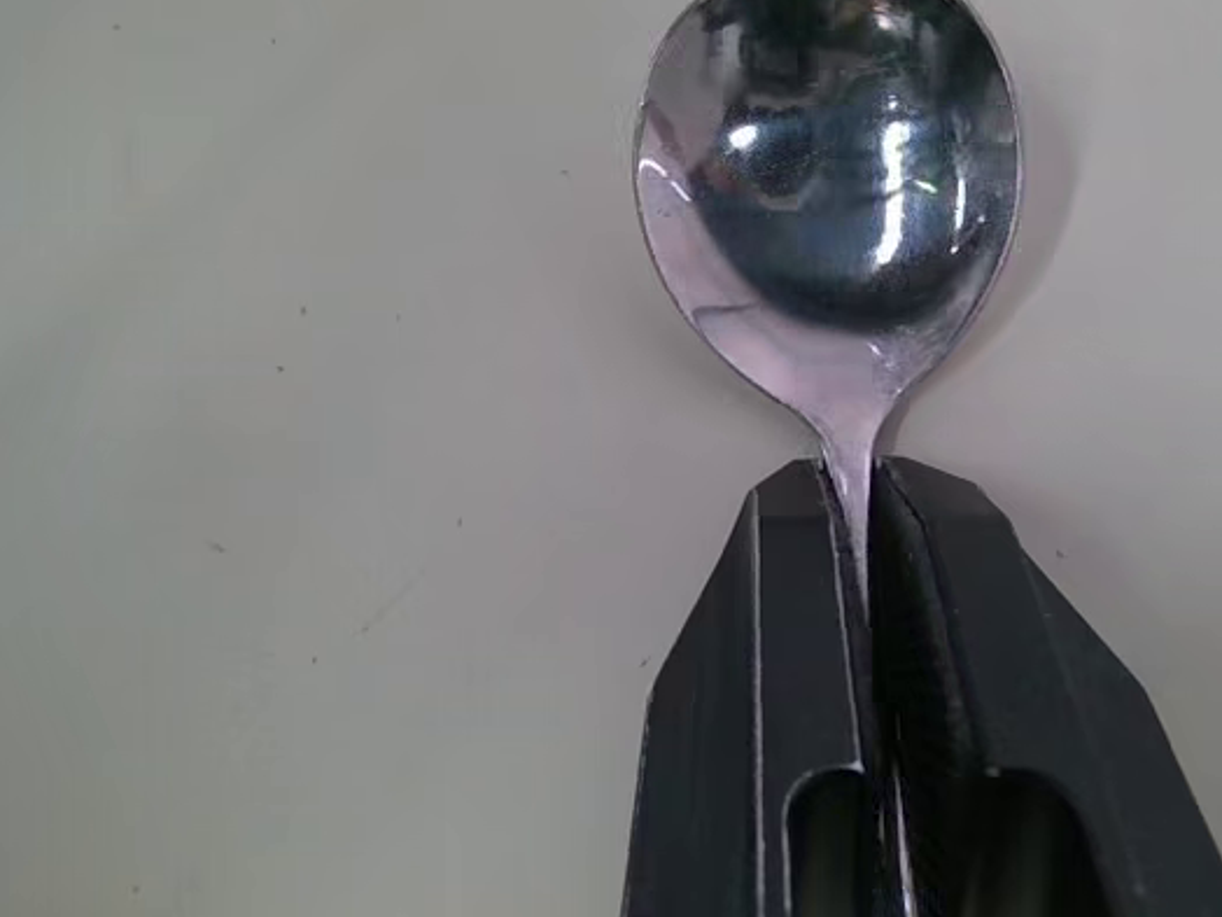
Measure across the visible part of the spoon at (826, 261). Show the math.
Real size ≈ 4.0 cm
Edges: (636, 185), (972, 319)
Size in the image = √((972 - 636)² + (319 - 185)²) = 362 px
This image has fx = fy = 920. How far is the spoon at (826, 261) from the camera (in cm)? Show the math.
Distance = focal length · real size / size in the image = 920 · 4.0 / 362 = 10.2 cm
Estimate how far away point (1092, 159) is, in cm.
11.2
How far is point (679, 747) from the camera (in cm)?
6.2
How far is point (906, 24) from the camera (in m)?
0.10
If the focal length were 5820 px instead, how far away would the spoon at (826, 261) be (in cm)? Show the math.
Distance = focal length · real size / size in the image = 5820 · 4.0 / 362 = 64.3 cm
